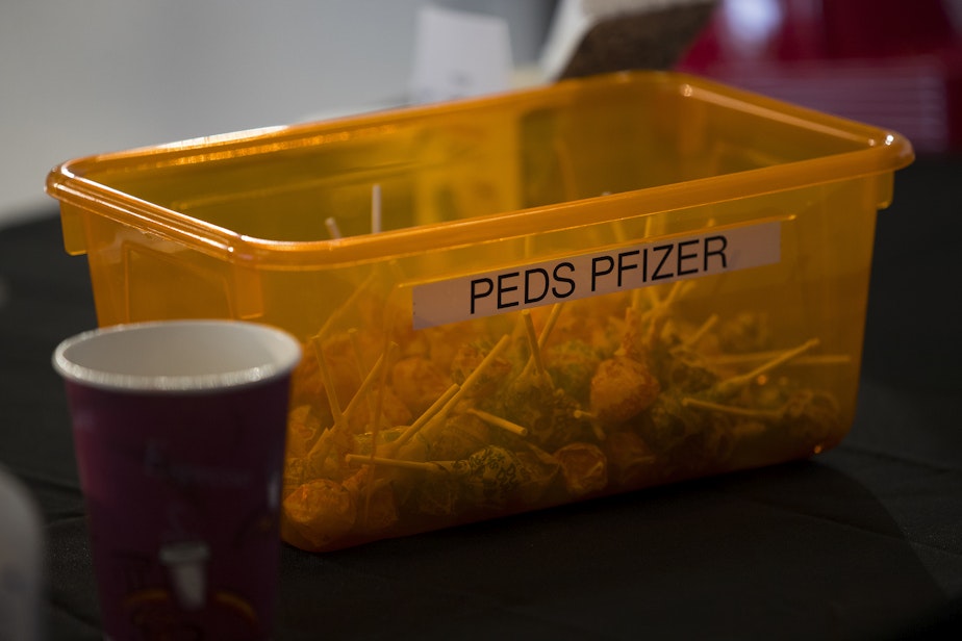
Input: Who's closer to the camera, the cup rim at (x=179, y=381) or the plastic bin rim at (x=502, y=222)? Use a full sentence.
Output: Of the cup rim at (x=179, y=381) and the plastic bin rim at (x=502, y=222), nearest the camera position is the cup rim.
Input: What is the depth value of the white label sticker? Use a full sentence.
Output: The camera's distance to the white label sticker comes out to 71.2 centimetres.
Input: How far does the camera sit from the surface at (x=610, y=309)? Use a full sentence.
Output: The camera's distance to the surface at (x=610, y=309) comes out to 72.5 centimetres.
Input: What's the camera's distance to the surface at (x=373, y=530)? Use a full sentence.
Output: The surface at (x=373, y=530) sits 70.6 centimetres from the camera.
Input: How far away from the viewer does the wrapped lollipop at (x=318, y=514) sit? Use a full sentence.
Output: The wrapped lollipop at (x=318, y=514) appears at a camera distance of 68.8 centimetres.
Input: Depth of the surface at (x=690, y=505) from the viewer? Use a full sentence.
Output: Judging by eye, the surface at (x=690, y=505) is 74.0 centimetres from the camera.
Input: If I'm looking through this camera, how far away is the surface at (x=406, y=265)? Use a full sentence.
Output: The picture puts the surface at (x=406, y=265) at a depth of 67.4 centimetres.
